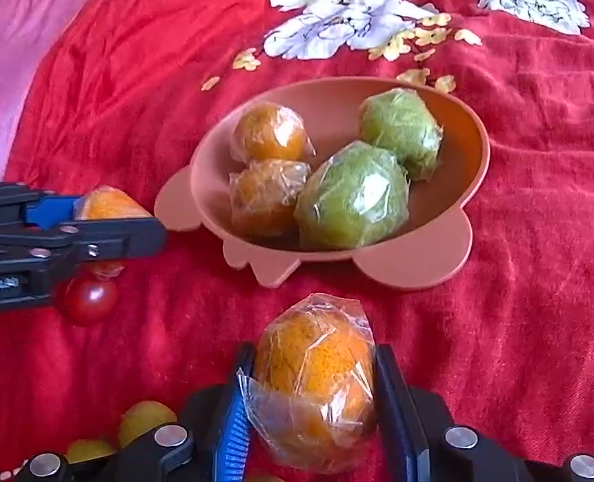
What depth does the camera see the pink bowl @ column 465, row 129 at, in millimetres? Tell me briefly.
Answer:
Roughly 195 millimetres from the viewpoint.
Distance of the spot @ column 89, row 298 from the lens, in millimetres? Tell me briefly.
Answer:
Approximately 193 millimetres.
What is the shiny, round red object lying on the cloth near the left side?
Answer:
It looks like a small tomato.
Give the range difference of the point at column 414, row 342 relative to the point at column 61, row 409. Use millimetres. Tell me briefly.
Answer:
Close to -28 millimetres.
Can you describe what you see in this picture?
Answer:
Your gripper is holding an orange fruit wrapped in clear plastic, with a second gripper at the left and a pinkish-brown bowl of wrapped orange and green fruits on a red floral cloth.
